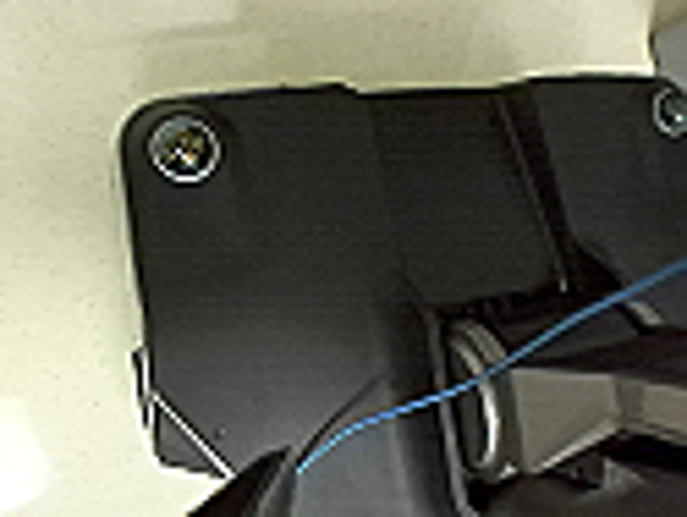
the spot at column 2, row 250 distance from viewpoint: 64.0 centimeters
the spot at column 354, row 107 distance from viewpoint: 46.2 centimeters
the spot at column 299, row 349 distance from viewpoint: 41.3 centimeters
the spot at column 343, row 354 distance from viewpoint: 41.5 centimeters
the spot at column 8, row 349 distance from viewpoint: 63.0 centimeters
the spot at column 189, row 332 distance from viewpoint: 40.5 centimeters
